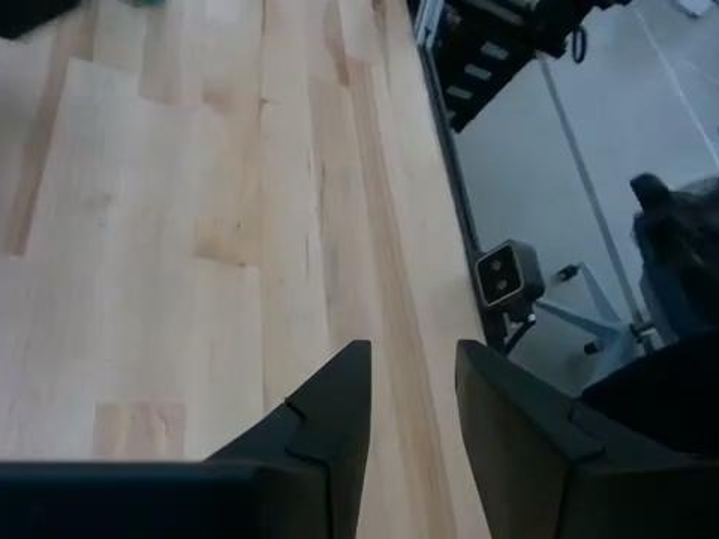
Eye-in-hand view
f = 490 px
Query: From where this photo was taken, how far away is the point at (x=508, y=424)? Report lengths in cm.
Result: 7.5 cm.
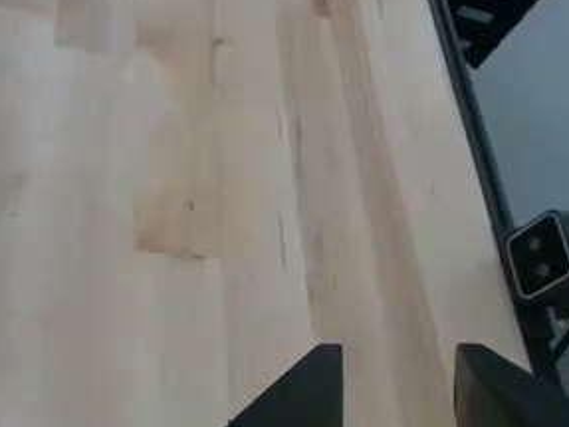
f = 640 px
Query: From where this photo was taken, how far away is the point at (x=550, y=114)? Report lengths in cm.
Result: 205.0 cm.
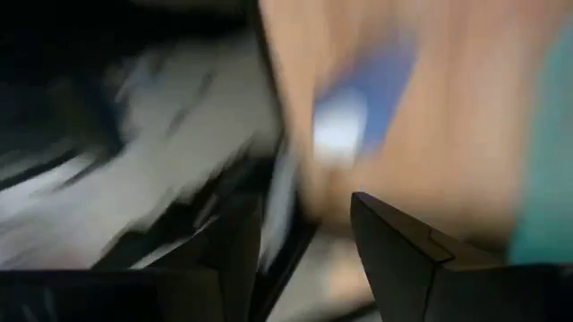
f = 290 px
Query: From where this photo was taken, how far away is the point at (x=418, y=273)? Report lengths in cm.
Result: 6.8 cm.
